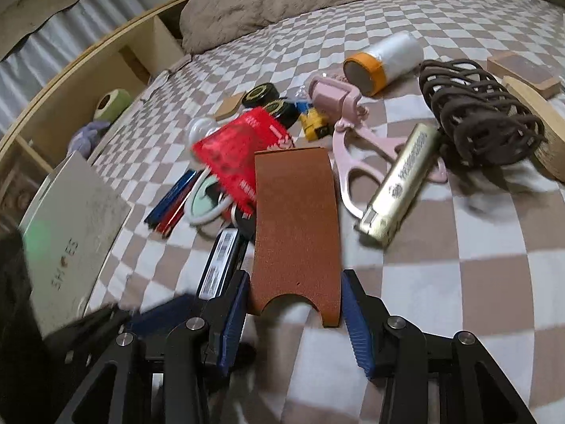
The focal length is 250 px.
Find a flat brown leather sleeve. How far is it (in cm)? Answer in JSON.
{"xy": [297, 231], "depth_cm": 12.6}
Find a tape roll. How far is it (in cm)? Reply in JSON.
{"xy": [260, 95], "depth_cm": 27.6}
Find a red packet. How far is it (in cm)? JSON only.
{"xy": [241, 147], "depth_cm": 15.9}
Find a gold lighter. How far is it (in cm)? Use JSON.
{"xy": [402, 183], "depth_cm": 12.2}
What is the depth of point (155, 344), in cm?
6.7
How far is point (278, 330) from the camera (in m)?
0.12
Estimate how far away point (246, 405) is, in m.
0.10
